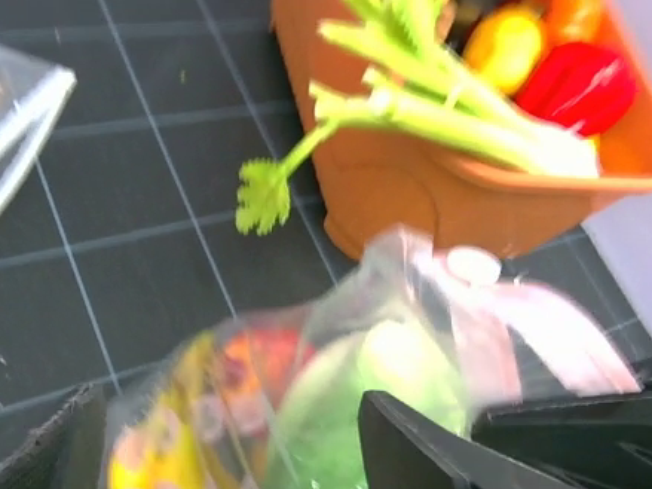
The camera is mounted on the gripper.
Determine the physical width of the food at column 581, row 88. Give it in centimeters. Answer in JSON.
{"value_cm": 7.8}

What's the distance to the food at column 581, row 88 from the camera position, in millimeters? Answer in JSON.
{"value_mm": 462}

